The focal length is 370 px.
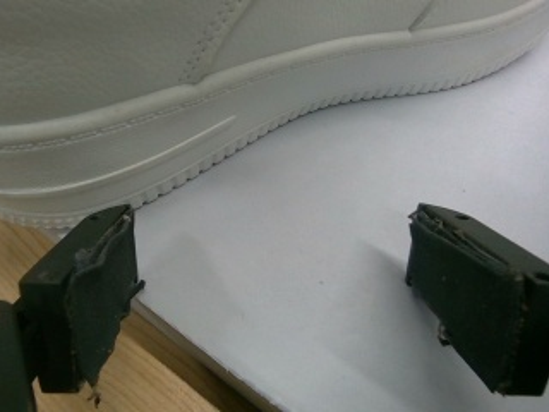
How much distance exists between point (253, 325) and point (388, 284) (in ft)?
0.132

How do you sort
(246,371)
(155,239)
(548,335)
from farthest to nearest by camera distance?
(155,239)
(246,371)
(548,335)

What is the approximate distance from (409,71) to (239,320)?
0.373 ft

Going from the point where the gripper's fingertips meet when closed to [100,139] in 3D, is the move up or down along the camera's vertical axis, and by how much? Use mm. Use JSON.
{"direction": "up", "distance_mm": 23}

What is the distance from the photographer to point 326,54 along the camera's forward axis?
4.83 inches

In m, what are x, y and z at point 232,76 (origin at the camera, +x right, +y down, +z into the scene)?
(-0.012, -0.037, 0.105)

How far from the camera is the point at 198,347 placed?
0.094 meters

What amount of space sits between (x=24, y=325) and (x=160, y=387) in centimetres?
5.7

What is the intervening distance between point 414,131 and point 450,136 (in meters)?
0.013

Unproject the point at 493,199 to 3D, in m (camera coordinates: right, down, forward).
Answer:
(0.073, -0.002, 0.131)

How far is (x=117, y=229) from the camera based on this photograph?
0.078m

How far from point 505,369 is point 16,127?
4.30 inches

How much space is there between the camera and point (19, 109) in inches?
3.06

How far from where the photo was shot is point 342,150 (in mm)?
141

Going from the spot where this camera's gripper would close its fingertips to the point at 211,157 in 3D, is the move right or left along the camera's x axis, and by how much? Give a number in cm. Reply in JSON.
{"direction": "left", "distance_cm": 1.9}

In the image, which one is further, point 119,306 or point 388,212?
point 388,212

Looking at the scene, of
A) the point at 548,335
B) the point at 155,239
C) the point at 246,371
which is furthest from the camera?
the point at 155,239

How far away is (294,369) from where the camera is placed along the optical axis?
9.2 centimetres

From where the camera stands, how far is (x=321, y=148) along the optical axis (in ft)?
0.462

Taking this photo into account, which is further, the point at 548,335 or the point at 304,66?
the point at 304,66

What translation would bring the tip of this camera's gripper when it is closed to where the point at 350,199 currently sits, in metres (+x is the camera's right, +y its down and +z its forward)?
(0.027, -0.008, 0.014)

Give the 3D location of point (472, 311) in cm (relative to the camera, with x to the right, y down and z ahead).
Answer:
(3.7, 2.0, 7.4)

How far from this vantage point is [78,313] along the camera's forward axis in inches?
2.34

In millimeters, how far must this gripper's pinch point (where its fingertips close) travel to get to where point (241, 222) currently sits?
10

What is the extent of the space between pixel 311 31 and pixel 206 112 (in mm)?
41

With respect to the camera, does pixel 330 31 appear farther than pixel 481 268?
Yes

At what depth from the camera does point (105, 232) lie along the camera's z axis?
7.4 centimetres
